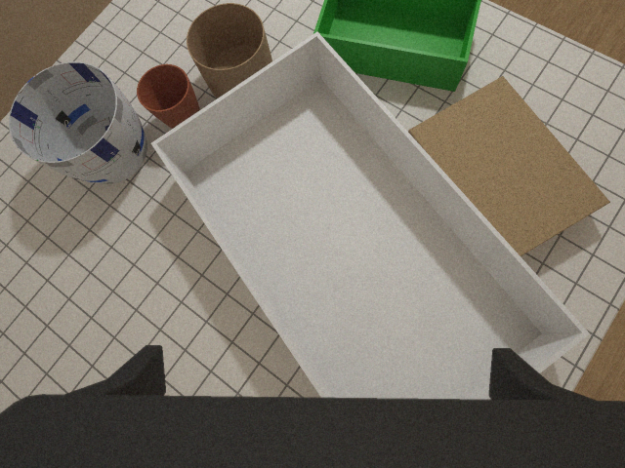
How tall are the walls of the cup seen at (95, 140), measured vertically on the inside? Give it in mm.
70
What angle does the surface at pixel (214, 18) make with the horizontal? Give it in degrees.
90
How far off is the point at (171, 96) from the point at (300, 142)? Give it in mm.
139
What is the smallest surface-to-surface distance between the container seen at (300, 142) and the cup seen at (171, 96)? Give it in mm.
27
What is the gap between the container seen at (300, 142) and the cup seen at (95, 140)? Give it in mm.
30
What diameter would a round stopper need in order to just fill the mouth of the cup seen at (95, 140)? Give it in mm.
91
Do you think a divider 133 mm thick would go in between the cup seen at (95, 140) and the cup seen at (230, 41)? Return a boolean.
false
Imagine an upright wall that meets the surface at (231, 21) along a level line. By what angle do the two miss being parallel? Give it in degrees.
0
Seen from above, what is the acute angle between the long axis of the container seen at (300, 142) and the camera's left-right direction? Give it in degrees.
54
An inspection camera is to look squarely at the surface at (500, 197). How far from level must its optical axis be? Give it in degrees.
90
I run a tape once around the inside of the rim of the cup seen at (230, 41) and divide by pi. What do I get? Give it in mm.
68
